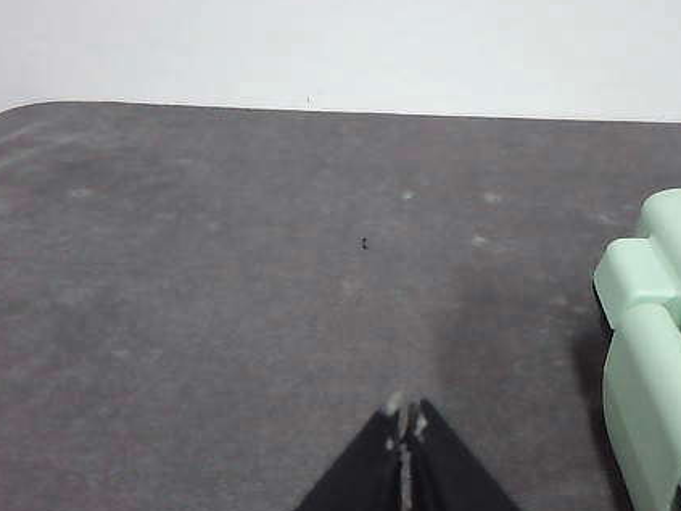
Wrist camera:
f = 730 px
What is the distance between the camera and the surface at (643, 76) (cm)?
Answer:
67.7cm
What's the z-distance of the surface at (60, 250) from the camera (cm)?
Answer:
46.9cm
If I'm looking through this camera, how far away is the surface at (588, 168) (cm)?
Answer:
58.8cm
